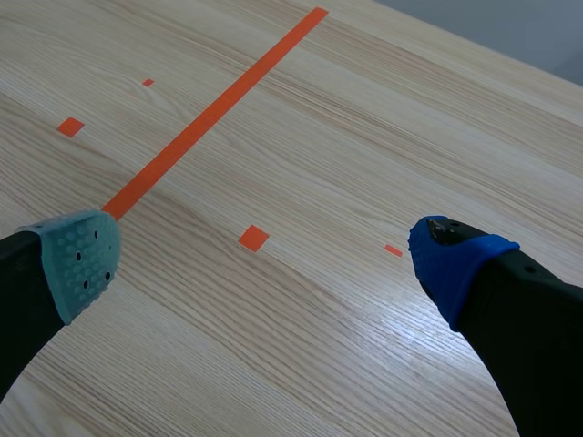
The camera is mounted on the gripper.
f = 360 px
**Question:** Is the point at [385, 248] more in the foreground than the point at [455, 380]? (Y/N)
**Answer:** N

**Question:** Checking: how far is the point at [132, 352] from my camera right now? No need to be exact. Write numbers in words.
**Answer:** twenty-five centimetres

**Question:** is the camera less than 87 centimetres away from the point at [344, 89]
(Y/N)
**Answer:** Y

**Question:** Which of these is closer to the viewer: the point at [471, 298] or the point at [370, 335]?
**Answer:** the point at [471, 298]

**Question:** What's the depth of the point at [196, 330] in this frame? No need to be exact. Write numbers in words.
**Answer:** twenty-seven centimetres

